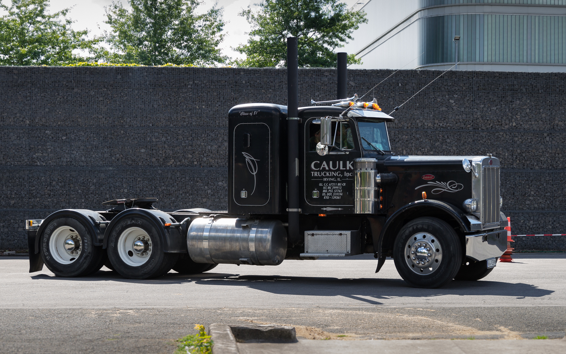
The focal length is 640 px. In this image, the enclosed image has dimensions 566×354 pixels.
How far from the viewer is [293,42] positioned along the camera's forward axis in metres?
11.7

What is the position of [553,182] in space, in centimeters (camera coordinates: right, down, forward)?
(821, 16, 1930)

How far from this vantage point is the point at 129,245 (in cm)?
1204

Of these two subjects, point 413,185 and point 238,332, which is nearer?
point 238,332

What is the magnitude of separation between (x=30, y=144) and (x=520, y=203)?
14.9 meters

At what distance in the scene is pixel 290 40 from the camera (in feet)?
38.7

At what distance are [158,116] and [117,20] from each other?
26956mm

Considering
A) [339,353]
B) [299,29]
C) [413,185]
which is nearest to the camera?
[339,353]

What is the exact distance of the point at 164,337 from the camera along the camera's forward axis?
244 inches

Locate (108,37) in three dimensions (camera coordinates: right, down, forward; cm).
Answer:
(-1237, -984, 4500)

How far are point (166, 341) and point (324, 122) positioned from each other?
5666 mm

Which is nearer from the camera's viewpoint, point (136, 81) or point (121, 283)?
point (121, 283)

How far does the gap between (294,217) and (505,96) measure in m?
10.9

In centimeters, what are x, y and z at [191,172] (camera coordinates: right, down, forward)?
(-277, -14, 1923)

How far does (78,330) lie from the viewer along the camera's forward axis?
261 inches

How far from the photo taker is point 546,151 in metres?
19.4

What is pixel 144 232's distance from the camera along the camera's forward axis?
39.2 feet

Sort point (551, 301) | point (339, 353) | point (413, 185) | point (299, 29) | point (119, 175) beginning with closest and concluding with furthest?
1. point (339, 353)
2. point (551, 301)
3. point (413, 185)
4. point (119, 175)
5. point (299, 29)

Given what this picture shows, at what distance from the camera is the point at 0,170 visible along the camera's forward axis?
18984 mm

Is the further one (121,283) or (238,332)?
(121,283)

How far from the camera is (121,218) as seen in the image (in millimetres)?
11992

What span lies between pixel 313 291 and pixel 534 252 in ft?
36.8

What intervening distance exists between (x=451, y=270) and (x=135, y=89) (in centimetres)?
1254
